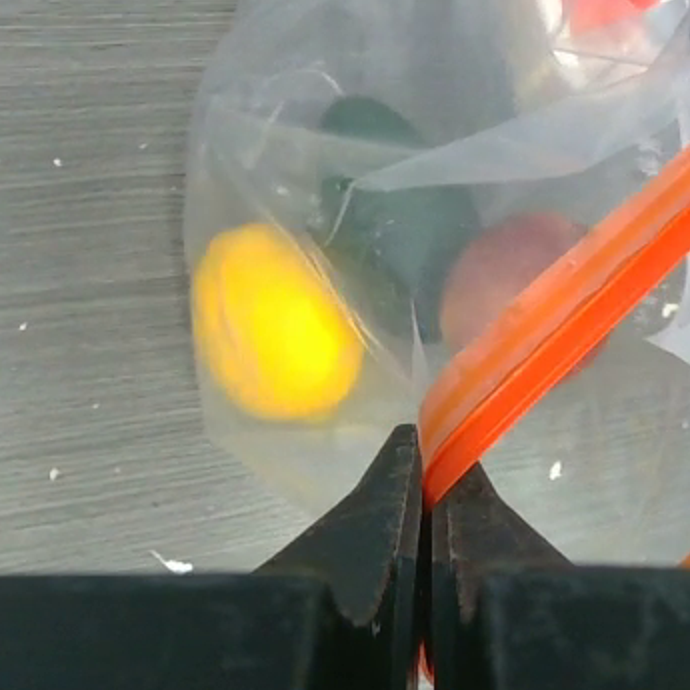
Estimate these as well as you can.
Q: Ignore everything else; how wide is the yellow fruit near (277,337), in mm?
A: Something like 90 millimetres.
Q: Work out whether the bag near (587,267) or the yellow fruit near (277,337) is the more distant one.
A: The yellow fruit is farther.
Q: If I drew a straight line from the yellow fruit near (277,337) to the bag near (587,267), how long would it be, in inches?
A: That's roughly 8.7 inches.
